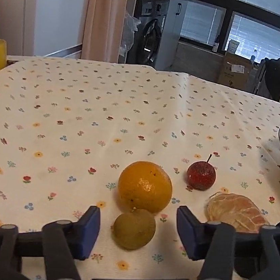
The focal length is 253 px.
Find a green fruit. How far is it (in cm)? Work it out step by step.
Position in the image: (134, 230)
Opposite edges: (112, 236), (156, 223)
Span in pixels = √((156 − 112)² + (236 − 223)²) = 46 px
True span ≈ 2.9 cm
Depth = focal length × true span ÷ span in pixels = 253 × 2.9 ÷ 46 = 15.9 cm
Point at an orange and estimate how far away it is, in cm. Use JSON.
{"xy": [145, 185], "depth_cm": 17.1}
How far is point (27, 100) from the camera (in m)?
0.286
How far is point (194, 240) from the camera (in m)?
0.106
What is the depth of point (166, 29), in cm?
202.5
